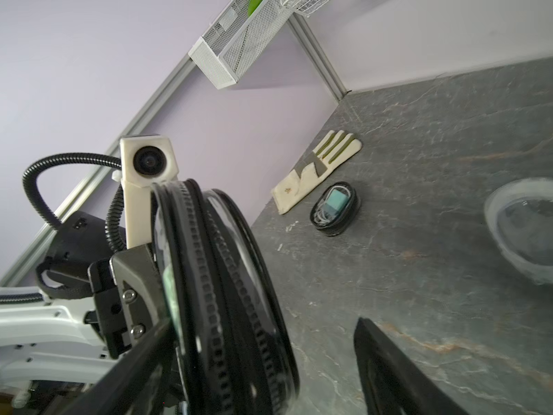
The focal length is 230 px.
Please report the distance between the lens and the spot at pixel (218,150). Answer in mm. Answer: 639 mm
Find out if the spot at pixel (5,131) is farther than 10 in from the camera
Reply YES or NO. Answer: YES
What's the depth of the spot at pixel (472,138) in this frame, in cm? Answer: 38.9 cm
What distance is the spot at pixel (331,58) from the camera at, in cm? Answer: 71.1 cm
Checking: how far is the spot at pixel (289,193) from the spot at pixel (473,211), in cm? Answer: 38.1 cm
